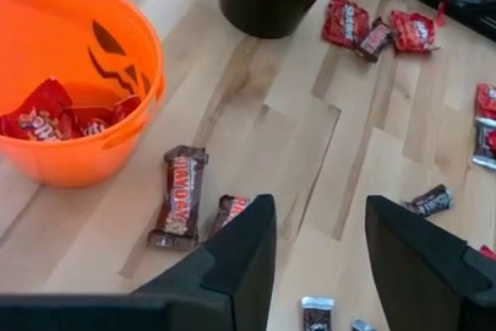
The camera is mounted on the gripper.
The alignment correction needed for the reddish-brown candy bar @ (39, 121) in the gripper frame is 8.8 in to the left and 1.7 in down.
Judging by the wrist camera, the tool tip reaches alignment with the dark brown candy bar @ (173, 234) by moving down.
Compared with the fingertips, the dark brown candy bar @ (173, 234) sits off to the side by 4.2 in to the left.
